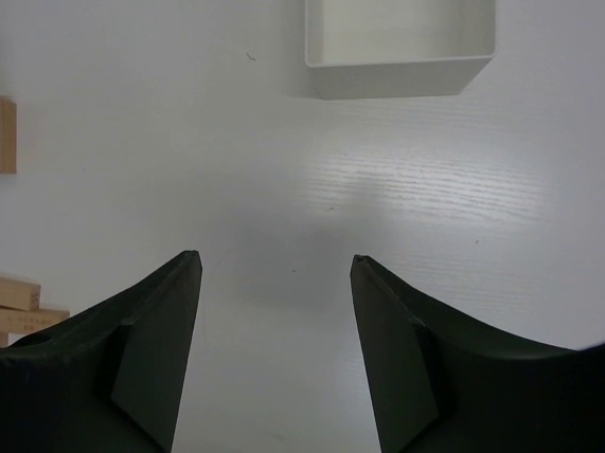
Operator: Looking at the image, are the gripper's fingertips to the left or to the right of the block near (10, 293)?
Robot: Right
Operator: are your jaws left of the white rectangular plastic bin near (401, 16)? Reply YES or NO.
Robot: YES
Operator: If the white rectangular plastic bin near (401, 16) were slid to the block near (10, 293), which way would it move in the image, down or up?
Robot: Down
